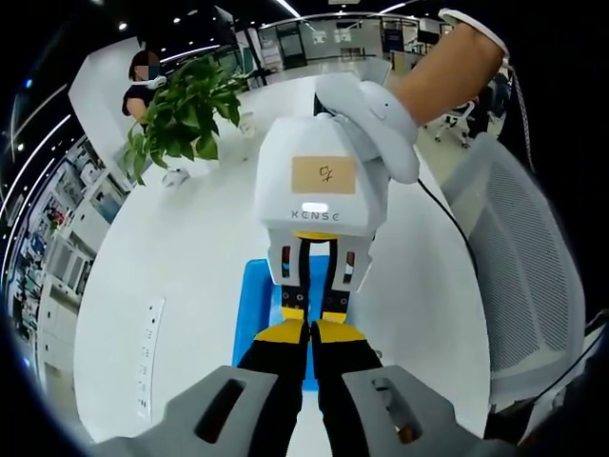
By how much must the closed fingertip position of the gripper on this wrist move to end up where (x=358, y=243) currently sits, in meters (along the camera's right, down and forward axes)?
(0.033, -0.048, 0.033)

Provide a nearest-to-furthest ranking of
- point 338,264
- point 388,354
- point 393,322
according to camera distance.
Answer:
point 338,264
point 388,354
point 393,322

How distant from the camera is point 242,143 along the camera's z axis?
63.3 centimetres

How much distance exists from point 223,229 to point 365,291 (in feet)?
0.992

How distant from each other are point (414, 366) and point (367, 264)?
18.0 centimetres

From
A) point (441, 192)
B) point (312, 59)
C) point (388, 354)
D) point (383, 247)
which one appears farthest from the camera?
point (312, 59)

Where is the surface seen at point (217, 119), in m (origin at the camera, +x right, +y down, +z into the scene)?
(-0.517, -0.622, 0.930)

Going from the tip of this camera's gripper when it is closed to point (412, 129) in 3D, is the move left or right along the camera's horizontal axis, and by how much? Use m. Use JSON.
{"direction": "right", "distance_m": 0.043}

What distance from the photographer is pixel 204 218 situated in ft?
1.416

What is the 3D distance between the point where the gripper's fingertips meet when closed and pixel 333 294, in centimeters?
4.7

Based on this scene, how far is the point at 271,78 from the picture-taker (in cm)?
388.7

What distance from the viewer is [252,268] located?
0.270 m

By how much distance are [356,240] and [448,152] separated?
2.068 meters

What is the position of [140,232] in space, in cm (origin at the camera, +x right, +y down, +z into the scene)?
(-52.8, 0.9, 46.7)

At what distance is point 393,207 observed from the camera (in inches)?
13.76

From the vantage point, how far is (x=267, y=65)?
4.347 meters

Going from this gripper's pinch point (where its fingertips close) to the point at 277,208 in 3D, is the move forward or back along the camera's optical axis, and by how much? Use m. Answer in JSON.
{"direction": "back", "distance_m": 0.033}

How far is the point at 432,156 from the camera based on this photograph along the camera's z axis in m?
1.532

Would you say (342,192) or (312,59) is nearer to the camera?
(342,192)

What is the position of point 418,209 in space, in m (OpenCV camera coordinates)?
(0.202, -0.037, 0.334)

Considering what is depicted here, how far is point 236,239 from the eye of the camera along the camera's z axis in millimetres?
374

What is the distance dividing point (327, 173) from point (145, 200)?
2.688 ft

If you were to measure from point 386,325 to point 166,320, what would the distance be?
0.383 metres

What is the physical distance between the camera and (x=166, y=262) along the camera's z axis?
14.75 inches

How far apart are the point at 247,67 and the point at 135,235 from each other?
1452mm

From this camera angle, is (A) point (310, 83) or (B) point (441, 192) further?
(A) point (310, 83)

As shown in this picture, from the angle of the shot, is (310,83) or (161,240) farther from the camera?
(310,83)
